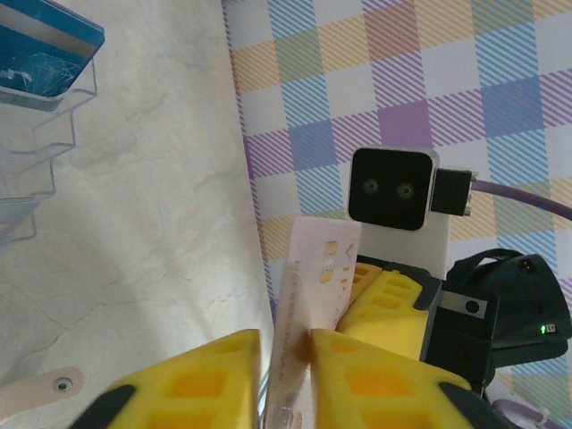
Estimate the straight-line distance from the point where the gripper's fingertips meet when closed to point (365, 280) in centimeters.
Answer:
6.8

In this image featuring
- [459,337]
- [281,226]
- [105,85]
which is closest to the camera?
[459,337]

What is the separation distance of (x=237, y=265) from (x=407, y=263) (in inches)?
16.23

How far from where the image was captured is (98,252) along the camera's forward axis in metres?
0.304

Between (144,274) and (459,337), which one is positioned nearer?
(459,337)

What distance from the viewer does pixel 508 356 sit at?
235mm

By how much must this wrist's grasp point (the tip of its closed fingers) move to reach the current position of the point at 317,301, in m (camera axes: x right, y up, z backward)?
(0.009, 0.012, -0.002)

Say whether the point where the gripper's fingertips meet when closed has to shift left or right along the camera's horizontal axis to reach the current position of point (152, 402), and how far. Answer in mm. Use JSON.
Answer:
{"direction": "left", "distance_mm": 22}

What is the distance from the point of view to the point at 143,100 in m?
0.391

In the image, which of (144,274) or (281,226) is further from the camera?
(281,226)

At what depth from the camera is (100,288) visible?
11.85 inches

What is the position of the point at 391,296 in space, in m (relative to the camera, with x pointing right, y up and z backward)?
(0.043, -0.031, -0.137)

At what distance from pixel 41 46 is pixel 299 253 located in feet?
0.539

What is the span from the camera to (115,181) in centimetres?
33.4

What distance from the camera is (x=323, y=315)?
100mm

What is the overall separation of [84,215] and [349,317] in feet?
0.856

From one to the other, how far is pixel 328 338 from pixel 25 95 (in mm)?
189

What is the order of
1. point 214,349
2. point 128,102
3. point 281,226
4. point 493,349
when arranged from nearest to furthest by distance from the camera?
point 214,349 < point 493,349 < point 128,102 < point 281,226

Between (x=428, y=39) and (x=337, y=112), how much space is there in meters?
0.199

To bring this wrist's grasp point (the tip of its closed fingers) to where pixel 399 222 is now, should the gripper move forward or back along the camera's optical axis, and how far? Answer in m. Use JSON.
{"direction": "forward", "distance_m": 0.092}

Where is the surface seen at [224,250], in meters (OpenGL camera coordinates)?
(-0.085, -0.053, -0.534)

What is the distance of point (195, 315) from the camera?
1.428ft

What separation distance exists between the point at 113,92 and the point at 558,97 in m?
0.667

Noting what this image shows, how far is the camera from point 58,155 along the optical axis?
0.911 ft

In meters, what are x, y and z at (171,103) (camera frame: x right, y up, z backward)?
(-0.140, 0.143, -0.445)

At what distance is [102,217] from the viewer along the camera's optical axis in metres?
0.312
